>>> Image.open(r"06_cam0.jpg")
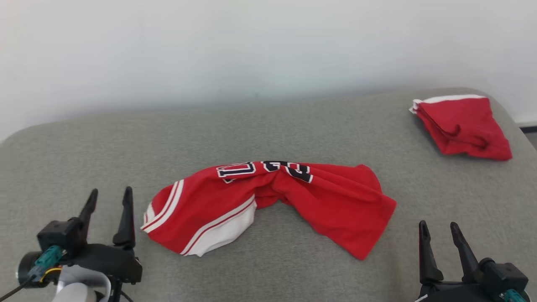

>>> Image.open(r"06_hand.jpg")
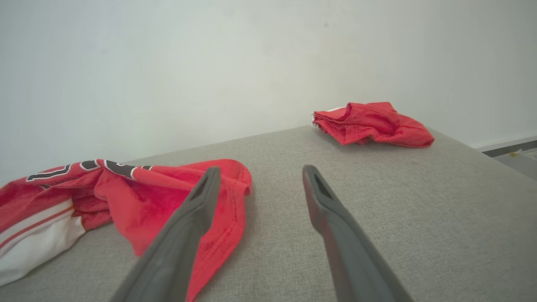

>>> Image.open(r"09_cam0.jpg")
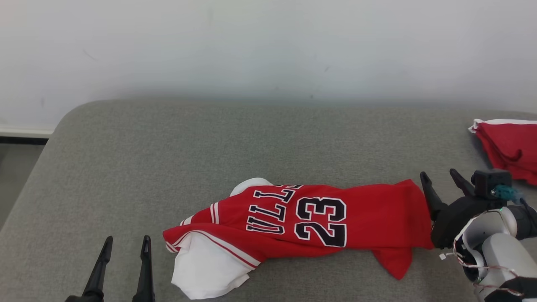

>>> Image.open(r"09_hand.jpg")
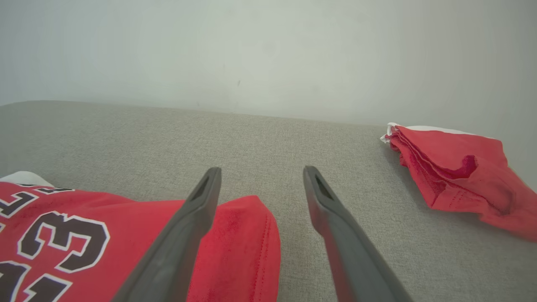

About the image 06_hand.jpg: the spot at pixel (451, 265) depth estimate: 0.167 m
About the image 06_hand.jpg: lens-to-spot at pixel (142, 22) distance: 0.483 m
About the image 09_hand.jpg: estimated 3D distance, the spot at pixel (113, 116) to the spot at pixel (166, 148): 0.168 m
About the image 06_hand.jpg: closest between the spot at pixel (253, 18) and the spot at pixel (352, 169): the spot at pixel (352, 169)
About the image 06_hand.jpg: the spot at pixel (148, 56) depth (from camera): 0.518 m
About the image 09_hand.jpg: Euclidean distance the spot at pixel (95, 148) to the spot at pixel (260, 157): 0.242 m
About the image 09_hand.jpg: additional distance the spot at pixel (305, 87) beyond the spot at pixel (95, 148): 0.180 m
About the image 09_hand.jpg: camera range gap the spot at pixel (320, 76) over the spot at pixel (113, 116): 0.082 m
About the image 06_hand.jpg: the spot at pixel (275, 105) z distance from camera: 0.603 m
